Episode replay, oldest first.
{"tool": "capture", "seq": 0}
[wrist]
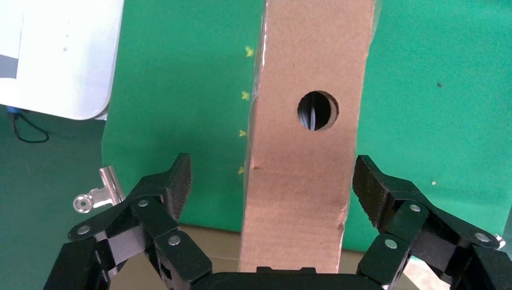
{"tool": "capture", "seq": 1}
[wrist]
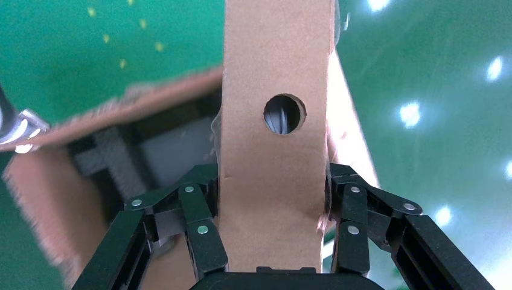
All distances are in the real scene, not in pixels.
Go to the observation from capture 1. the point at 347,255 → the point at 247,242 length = 5cm.
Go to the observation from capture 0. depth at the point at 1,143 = 42cm.
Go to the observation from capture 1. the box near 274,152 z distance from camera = 12cm.
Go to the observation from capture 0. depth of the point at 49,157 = 41cm.
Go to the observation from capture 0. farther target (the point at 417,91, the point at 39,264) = The point at 39,264.
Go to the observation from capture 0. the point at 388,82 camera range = 36cm.
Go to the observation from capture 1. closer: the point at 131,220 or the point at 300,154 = The point at 131,220.
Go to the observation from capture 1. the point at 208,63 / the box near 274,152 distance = 48cm.
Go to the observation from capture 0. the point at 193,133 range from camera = 38cm.
